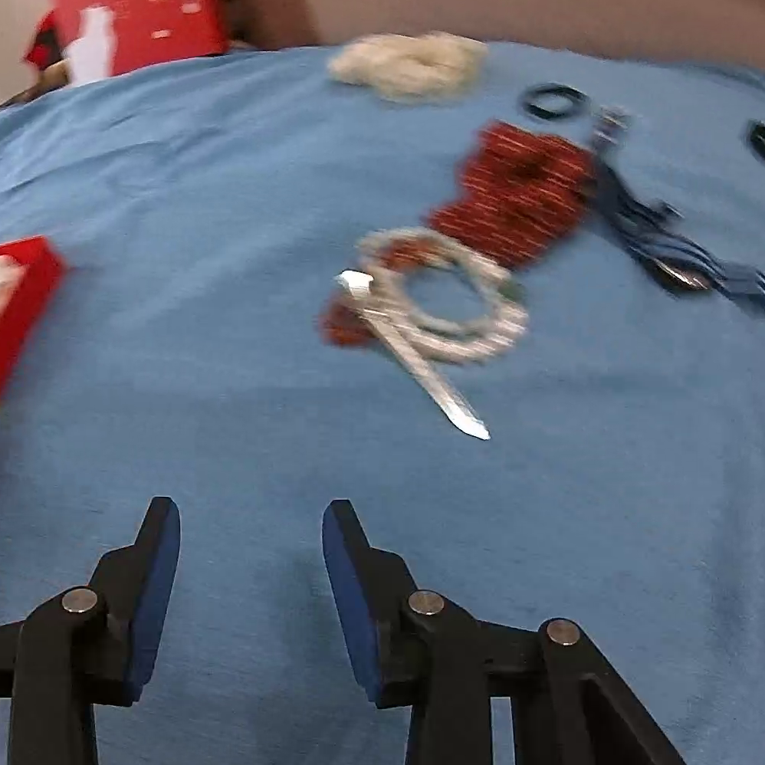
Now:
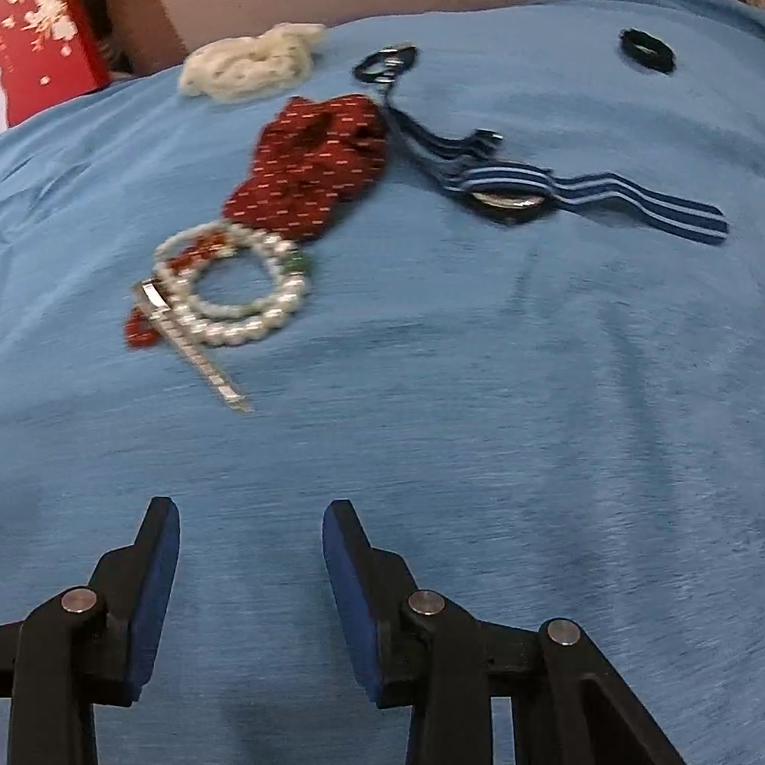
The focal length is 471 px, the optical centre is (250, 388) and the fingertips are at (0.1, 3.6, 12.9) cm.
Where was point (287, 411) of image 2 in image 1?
[520, 442]
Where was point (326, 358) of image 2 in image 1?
[551, 395]
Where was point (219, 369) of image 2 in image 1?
[448, 387]
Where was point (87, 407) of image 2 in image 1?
[279, 403]
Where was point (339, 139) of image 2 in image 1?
[556, 179]
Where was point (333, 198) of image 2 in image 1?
[548, 236]
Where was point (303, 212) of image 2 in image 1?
[520, 243]
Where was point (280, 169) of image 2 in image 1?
[499, 193]
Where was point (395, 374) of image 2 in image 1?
[609, 424]
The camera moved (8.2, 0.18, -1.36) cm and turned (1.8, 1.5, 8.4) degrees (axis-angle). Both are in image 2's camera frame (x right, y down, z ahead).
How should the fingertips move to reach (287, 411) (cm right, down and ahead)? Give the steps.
Match in image 1: (520, 442)
Lens distortion: too large to triangulate
Estimated depth ~ 16.4 cm
Right of the camera = (x - centre x) * depth / focal length = (287 - 250) * 16.4 / 471 = 1.3 cm
Down from the camera = (y - centre y) * depth / focal length = (411 - 388) * 16.4 / 471 = 0.8 cm
Offset = (right, down, depth) - fingertips = (1.3, 0.8, 16.4) - (0.1, 3.6, 12.9) = (1.2, -2.8, 3.5) cm
Between the fingers? no
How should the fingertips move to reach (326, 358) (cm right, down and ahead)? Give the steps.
Match in image 1: (551, 395)
Lens distortion: too large to triangulate
Estimated depth ~ 16.9 cm
Right of the camera = (x - centre x) * depth / focal length = (326 - 250) * 16.9 / 471 = 2.7 cm
Down from the camera = (y - centre y) * depth / focal length = (358 - 388) * 16.9 / 471 = -1.1 cm
Offset = (right, down, depth) - fingertips = (2.7, -1.1, 16.9) - (0.1, 3.6, 12.9) = (2.6, -4.7, 4.0) cm
Between the fingers? no
